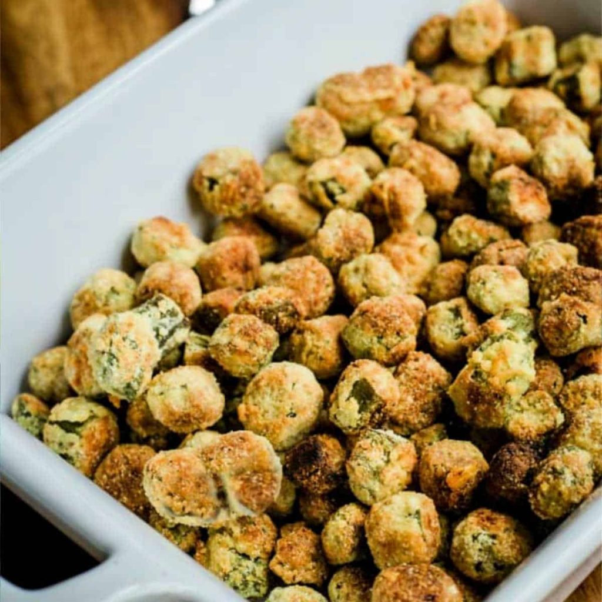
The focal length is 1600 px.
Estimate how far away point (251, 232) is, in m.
0.474
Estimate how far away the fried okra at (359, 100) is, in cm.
48.6
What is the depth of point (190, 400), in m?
0.407
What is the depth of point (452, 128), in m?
0.478
